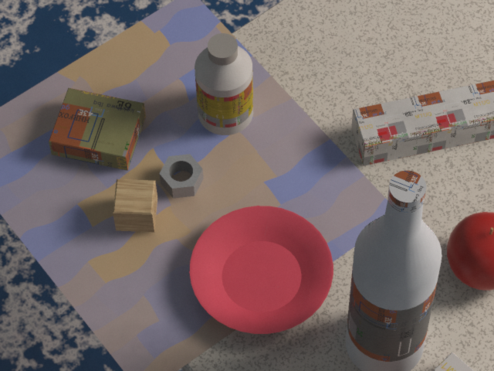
- the block near (135, 205) camera range: 1.56 meters.
- camera depth of the nut near (177, 166): 1.62 meters.
- real distance the nut near (177, 166) to the block near (135, 205): 0.08 meters.
- range to the box near (97, 129): 1.62 meters.
- nearest to cam (the bottle near (393, 282)|the surface at (279, 280)): The bottle near (393, 282).
- the surface at (375, 317) depth: 1.40 meters.
- depth to the surface at (225, 96): 1.59 meters.
